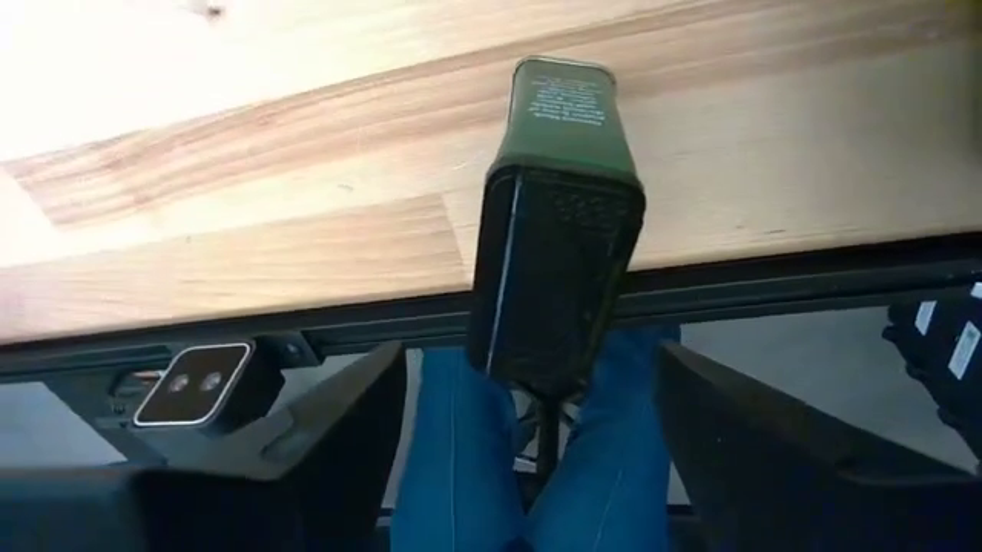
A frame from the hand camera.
Is the separation between the dark green flat tin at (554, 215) and the tool tip below 58 millimeters? (Y/N) -> Y
